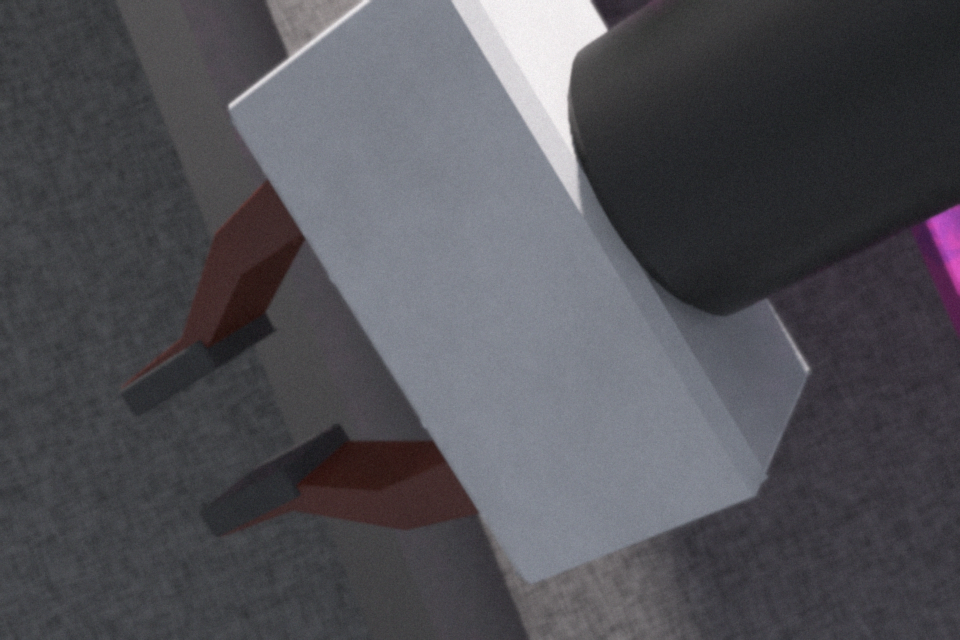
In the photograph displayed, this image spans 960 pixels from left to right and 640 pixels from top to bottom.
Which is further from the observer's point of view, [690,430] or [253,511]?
[253,511]

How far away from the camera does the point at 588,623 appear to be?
1.246 meters

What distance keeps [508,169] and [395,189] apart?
2.3cm

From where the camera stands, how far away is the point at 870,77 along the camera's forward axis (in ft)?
0.601

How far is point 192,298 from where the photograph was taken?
127.1 cm

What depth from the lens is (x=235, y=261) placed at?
0.260 meters

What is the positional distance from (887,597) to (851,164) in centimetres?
115.6

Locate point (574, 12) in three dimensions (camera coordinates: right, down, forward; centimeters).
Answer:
(1.8, -6.0, 24.0)

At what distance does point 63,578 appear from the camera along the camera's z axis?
4.100 ft

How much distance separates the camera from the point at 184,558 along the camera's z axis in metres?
1.251

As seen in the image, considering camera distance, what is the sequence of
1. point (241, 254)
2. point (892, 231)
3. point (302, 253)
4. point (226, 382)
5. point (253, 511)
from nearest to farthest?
point (892, 231), point (241, 254), point (253, 511), point (302, 253), point (226, 382)

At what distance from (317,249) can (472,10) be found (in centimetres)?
5.6

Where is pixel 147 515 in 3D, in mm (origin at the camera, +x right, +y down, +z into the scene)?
(-338, 199, 1254)

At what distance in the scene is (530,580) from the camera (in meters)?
0.241

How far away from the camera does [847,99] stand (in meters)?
0.186

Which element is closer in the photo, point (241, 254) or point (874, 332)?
point (241, 254)

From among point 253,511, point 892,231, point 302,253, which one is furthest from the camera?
point 302,253

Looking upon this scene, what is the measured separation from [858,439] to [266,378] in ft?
1.997

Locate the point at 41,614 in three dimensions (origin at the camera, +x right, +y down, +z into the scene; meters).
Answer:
(-0.443, 0.298, 1.247)

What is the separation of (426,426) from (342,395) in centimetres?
18.5

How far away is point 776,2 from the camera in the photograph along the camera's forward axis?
190 mm

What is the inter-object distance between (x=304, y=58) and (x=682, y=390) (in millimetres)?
89
